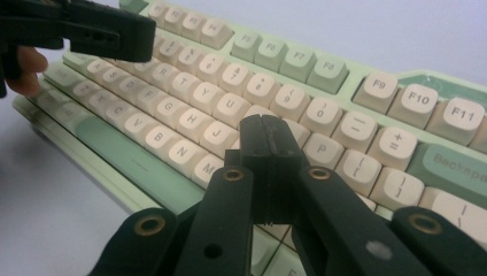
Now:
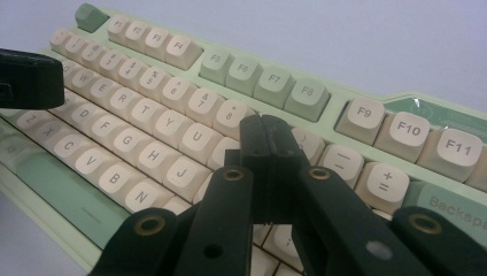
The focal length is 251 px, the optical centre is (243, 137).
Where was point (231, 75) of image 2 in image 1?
[260, 52]
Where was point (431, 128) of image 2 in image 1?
[439, 99]
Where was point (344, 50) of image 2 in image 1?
[362, 36]
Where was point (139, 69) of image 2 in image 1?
[177, 48]
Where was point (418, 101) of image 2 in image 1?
[429, 78]
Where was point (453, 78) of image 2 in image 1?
[466, 63]
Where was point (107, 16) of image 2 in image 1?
[146, 3]
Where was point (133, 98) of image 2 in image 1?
[173, 72]
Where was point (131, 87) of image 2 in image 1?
[170, 63]
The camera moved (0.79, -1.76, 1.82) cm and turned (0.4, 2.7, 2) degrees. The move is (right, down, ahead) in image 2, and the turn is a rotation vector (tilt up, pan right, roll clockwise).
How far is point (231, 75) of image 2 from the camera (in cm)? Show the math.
Same point in image 1: (260, 52)
Lens distortion: small
With the camera's turn undone = (260, 52) rotated by (-0.4, -2.7, -2) degrees = (245, 54)
Shift in y = 54 − 75 = -21 px
Pixels from centre = 54 − 137 = -83 px
Depth = (focal length × move down − pixels from centre × move ahead) / shift = (251 × (-1.76) − (-83) × 1.82) / (-21) = (-441.76 − (-151.06)) / (-21) = -290.7 / (-21) = 13.8 cm
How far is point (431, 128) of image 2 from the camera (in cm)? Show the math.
Same point in image 1: (439, 99)
Lens distortion: small
With the camera's turn undone = (439, 99) rotated by (-0.4, -2.7, -2) degrees = (419, 96)
Shift in y = 96 − 128 = -32 px
Pixels from centre = 96 − 137 = -41 px
Depth = (focal length × move down − pixels from centre × move ahead) / shift = (251 × (-1.76) − (-41) × 1.82) / (-32) = (-441.76 − (-74.62)) / (-32) = -367.14 / (-32) = 11.5 cm
